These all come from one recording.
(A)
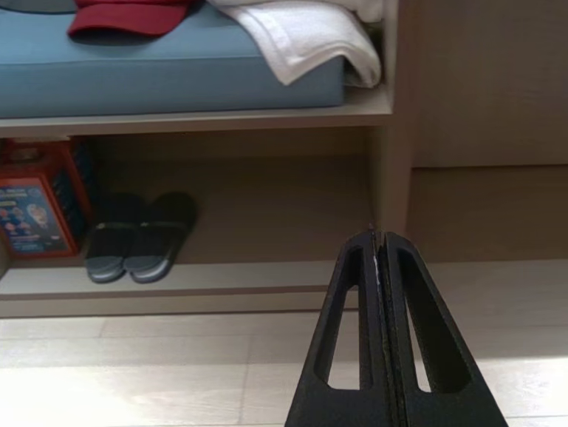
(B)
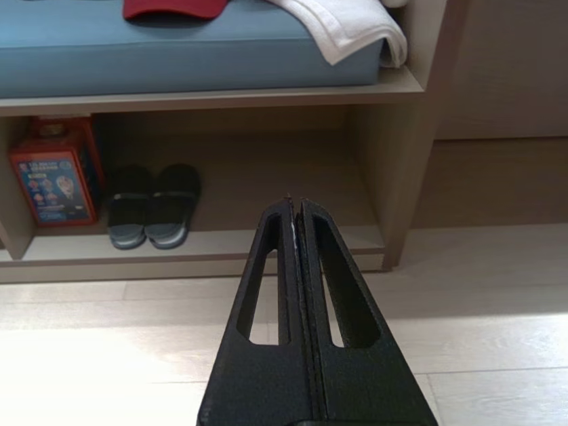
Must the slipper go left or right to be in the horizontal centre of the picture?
Right
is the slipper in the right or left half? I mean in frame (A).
Left
